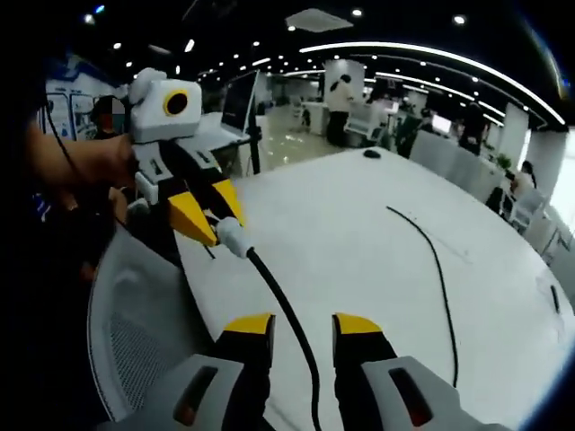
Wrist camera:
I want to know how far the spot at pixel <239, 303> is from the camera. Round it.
0.30 meters
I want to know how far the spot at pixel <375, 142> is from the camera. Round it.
2.71 meters
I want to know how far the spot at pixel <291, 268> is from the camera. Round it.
0.37 meters
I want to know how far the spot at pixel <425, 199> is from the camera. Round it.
0.60 meters
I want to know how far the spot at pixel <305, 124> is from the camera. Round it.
4.20 meters
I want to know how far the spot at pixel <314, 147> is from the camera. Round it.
3.37 meters
